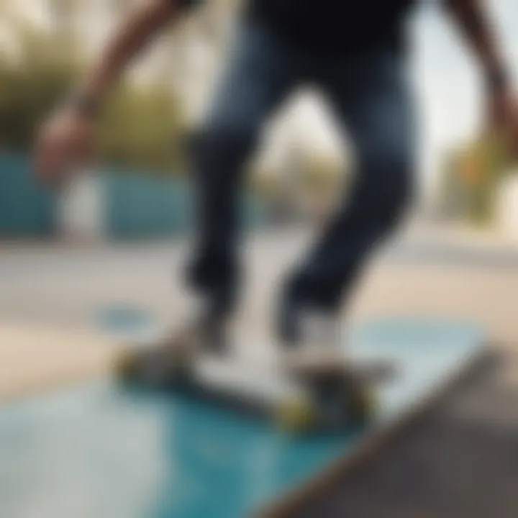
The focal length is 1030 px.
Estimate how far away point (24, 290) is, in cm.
338.7
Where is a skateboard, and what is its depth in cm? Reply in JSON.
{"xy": [262, 382], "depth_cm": 263.4}
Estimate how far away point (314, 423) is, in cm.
246.5
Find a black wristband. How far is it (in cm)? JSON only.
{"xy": [85, 105], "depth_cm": 257.9}
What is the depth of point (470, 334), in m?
3.31
